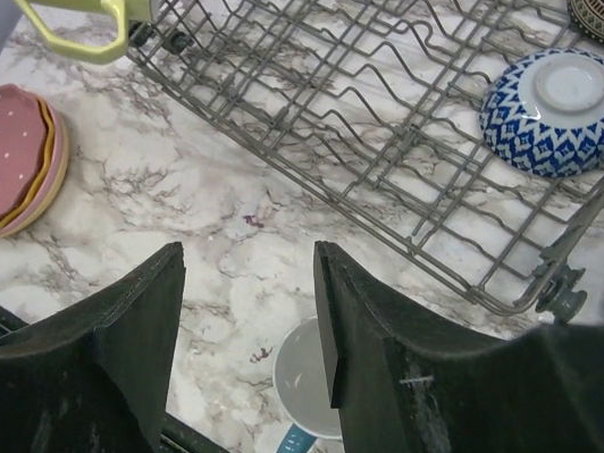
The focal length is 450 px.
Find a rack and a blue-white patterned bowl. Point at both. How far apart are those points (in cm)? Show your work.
Rack: at (349, 69), depth ≈ 48.8 cm
Blue-white patterned bowl: at (553, 112), depth ≈ 35.2 cm
Offset in the image plane ≈ 15.7 cm
Depth offset = 48.8 − 35.2 = 13.6 cm
Total distance = √(offset in the image plane² + depth offset²) = √(15.7² + 13.6²) = 20.8 cm
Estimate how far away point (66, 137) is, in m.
0.568
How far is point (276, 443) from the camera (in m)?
0.399
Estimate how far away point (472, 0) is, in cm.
46.7
